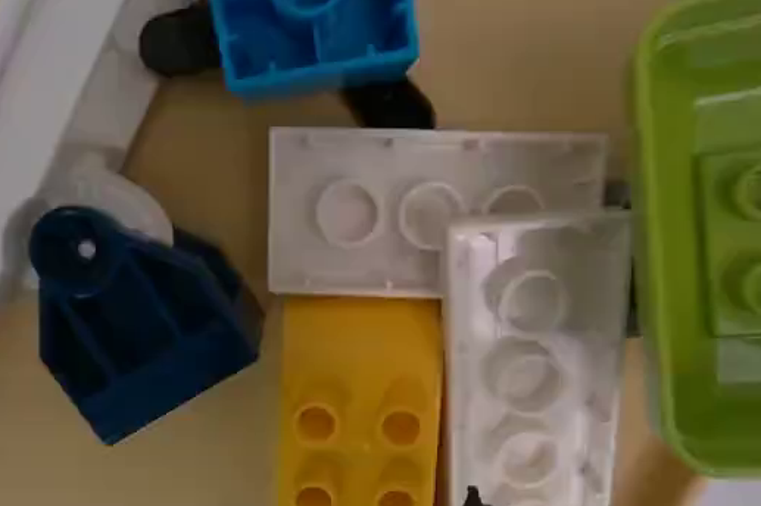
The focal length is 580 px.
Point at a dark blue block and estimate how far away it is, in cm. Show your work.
Pixel: (143, 333)
Opposite edges: (74, 206), (188, 399)
Span in the image = sqrt((188 - 74)**2 + (399 - 206)**2) = 224 px
Actual span ~ 3.7 cm
Distance = focal length * actual span / span in the image = 580 * 3.7 / 224 = 9.6 cm
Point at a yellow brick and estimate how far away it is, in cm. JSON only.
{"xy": [359, 431], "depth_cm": 11.4}
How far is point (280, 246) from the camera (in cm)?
11.4
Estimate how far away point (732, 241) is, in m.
0.095
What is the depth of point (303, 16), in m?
0.091
